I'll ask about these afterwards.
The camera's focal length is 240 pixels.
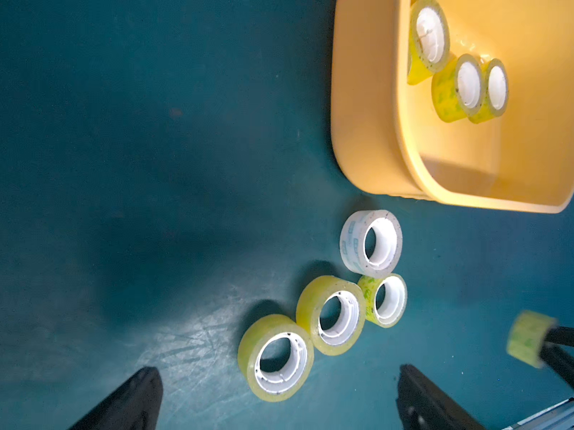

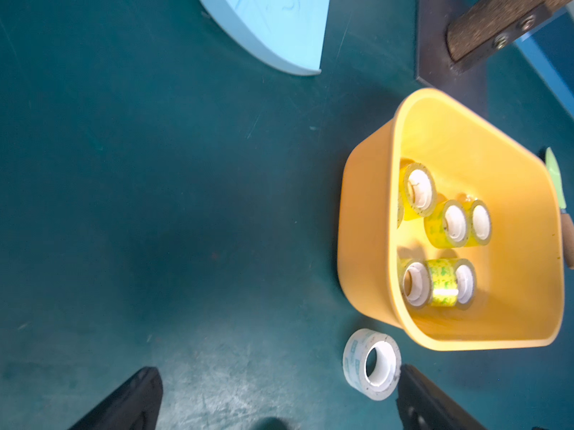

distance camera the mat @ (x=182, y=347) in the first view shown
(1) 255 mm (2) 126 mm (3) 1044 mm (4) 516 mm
(2)
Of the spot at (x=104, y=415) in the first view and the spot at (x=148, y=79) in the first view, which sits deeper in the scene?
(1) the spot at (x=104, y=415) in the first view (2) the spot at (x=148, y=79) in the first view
(2)
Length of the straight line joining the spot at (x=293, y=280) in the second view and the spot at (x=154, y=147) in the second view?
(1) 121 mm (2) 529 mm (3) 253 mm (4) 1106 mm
(1)
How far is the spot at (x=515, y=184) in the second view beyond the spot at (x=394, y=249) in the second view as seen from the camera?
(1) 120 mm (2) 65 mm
(1)
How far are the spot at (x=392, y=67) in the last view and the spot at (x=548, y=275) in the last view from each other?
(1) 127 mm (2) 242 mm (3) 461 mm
(2)
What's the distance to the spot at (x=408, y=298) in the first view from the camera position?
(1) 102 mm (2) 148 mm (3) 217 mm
(3)
